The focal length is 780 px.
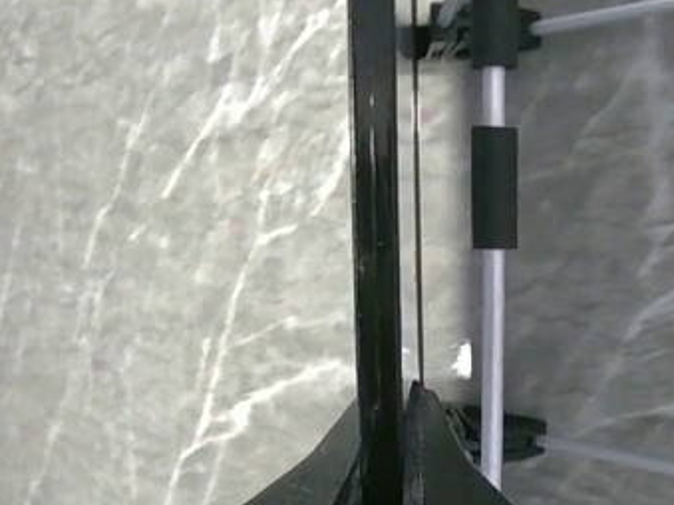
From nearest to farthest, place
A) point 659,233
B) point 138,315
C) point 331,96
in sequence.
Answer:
point 659,233
point 331,96
point 138,315

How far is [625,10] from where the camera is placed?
0.258 meters

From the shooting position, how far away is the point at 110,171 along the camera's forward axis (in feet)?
1.627

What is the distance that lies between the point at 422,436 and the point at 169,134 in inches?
14.30

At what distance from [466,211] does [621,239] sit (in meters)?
0.067

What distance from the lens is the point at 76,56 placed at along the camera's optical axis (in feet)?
1.690

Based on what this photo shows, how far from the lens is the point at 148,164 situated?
467 mm

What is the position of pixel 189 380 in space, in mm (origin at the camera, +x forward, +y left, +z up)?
(452, 83, -73)

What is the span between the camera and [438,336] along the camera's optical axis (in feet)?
1.054

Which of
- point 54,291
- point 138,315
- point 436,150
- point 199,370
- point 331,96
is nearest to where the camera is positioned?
point 436,150

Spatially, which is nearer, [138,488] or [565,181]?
[565,181]

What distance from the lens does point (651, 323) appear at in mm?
256

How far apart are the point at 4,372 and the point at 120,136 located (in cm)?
25.3

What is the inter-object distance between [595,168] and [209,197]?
0.223 metres

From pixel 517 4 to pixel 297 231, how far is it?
0.153 metres

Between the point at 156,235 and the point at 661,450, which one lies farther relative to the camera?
the point at 156,235

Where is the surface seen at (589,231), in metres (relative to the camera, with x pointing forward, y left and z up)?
(0.271, -0.090, 0.008)

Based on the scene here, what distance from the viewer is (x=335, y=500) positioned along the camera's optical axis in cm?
9.0

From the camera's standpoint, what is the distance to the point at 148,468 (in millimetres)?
492

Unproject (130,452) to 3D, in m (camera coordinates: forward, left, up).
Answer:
(0.504, 0.130, -0.127)

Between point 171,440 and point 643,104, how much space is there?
33.5 centimetres

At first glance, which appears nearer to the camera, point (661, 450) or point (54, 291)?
point (661, 450)

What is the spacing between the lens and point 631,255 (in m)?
0.260
